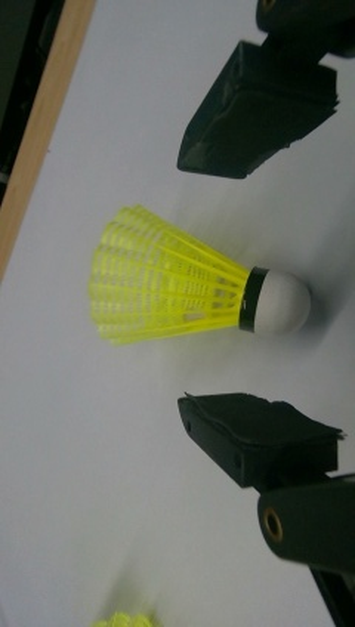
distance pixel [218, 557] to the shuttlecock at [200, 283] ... 130 mm.
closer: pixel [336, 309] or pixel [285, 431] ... Pixel [285, 431].
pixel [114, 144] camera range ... 218 mm.
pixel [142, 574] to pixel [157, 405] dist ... 94 mm.
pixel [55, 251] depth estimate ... 253 mm.
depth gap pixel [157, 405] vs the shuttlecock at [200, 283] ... 55 mm.
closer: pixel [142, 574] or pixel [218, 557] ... Pixel [218, 557].
